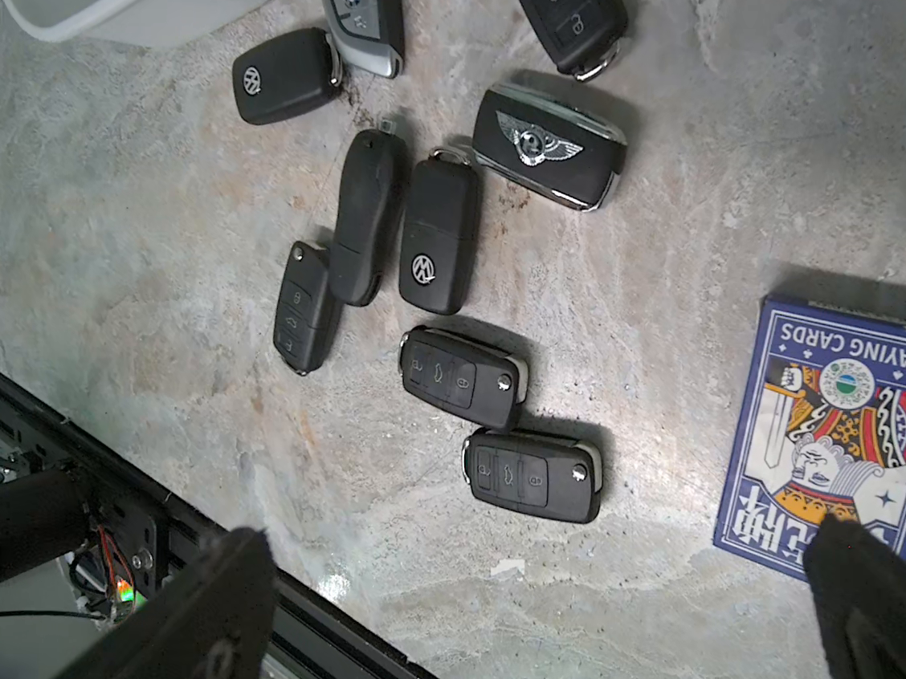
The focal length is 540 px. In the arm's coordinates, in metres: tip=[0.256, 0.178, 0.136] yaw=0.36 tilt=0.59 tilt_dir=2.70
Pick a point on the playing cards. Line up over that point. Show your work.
Playing cards: at (839, 428)
Where the gripper would land: (680, 442)
Gap right in the image ≈ 0.054 m
Gap up in the image ≈ 0.016 m
Image right, in the arm's axes = (cos(yaw), sin(yaw)) = (cos(0.36), sin(0.36)) = (0.936, 0.352)
Image up, in the arm's axes = (-sin(yaw), cos(yaw)) = (-0.352, 0.936)
Move = gap right × image right + gap up × image up = 0.054 × (0.936, 0.352) + 0.016 × (-0.352, 0.936) = (0.045, 0.034) m
Target = tip + move = (0.256, 0.178) + (0.045, 0.034) = (0.301, 0.212) m
Distance to move = √(0.045² + 0.034²) = 0.056 m
Lined up to begin with (within 0.02 m)? 0.056 ≥ 0.02, so no
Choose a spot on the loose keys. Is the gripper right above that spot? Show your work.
Loose keys: at (441, 234)
Where the gripper would land: (680, 442)
Gap right in the image ≈ -0.101 m
Gap up in the image ≈ 0.080 m
Image right, in the arm's axes = (cos(yaw), sin(yaw)) = (cos(0.36), sin(0.36)) = (0.936, 0.352)
Image up, in the arm's axes = (-sin(yaw), cos(yaw)) = (-0.352, 0.936)
Move = gap right × image right + gap up × image up = -0.101 × (0.936, 0.352) + 0.080 × (-0.352, 0.936) = (-0.123, 0.039) m
Target = tip + move = (0.256, 0.178) + (-0.123, 0.039) = (0.133, 0.217) m
Distance to move = √((-0.123)² + 0.039²) = 0.129 m
Lined up (within 0.02 m)? 0.129 ≥ 0.02, so no
